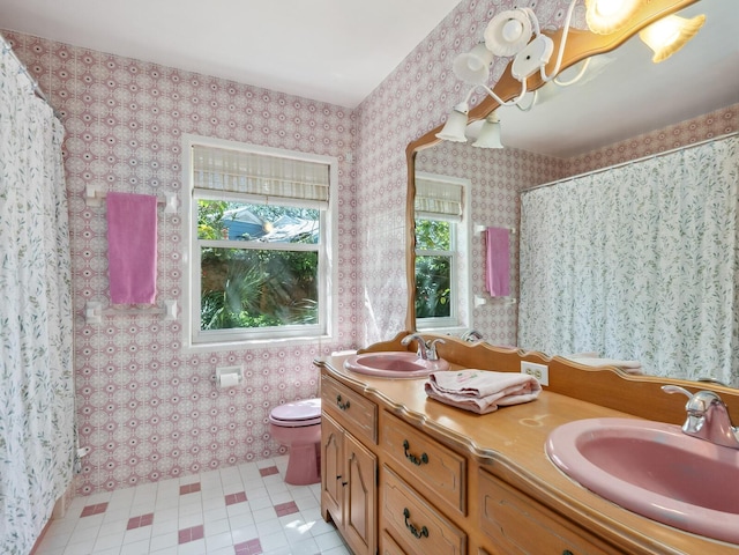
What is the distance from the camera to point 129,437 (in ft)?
7.56

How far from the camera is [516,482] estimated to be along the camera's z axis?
0.79m

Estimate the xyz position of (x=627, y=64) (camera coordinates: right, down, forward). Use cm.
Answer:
(82, -68, 120)

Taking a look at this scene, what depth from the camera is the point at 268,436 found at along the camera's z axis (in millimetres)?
2656

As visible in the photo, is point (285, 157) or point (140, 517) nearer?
point (140, 517)

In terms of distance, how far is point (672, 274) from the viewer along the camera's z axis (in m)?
1.08

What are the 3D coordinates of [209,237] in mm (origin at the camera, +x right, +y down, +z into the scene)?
(-1097, -273, 2582)

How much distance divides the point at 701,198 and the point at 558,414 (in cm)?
71

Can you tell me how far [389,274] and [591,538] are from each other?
185 centimetres

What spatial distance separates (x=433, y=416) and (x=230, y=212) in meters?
2.12

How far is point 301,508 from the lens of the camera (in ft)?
6.86

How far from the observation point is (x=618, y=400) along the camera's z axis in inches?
43.9

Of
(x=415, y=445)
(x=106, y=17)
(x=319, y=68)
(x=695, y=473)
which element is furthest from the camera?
(x=319, y=68)

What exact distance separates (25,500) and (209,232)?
1.63m

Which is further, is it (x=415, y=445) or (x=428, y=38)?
(x=428, y=38)

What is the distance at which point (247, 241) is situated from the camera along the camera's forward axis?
2.68 meters

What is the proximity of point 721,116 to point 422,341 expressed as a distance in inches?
50.7

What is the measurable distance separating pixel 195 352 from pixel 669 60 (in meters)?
2.67

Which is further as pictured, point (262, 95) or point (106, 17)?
point (262, 95)

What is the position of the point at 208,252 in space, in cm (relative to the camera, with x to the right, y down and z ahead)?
(-111, -17, 259)

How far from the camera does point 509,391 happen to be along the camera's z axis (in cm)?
118

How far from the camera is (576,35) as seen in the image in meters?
1.31

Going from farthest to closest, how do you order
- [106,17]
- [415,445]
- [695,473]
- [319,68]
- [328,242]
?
[328,242] → [319,68] → [106,17] → [415,445] → [695,473]
